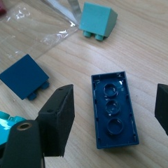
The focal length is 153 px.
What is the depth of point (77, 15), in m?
0.175
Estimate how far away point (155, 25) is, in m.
0.183
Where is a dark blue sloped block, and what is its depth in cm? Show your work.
Position in the image: (24, 75)
Edges: (12, 90), (39, 66)
Size in the image = √((39 - 12)² + (90 - 66)²) = 36 px
Physical size ≈ 3.1 cm
Distance = focal length · physical size / size in the image = 153 · 3.1 / 36 = 13.2 cm
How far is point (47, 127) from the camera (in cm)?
6.7
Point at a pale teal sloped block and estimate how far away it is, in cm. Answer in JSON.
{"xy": [98, 20], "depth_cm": 16.2}
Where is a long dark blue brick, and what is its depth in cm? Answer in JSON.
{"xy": [113, 108], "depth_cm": 13.0}
